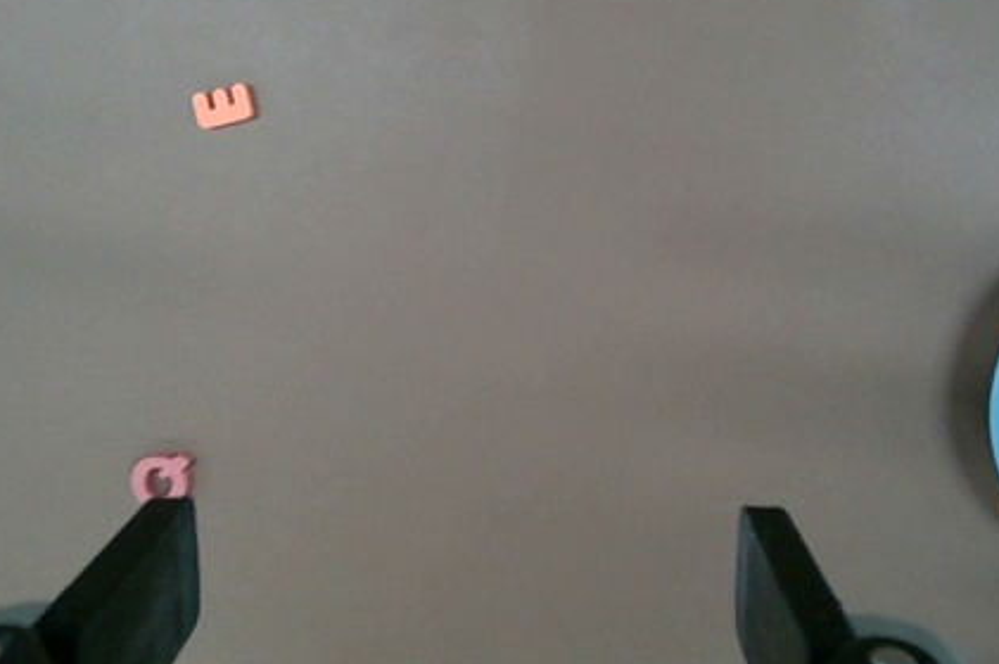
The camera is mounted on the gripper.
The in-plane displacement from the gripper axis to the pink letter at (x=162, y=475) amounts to 20.5 centimeters left and 13.1 centimeters down.
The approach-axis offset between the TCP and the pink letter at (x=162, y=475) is 36.5 centimeters.
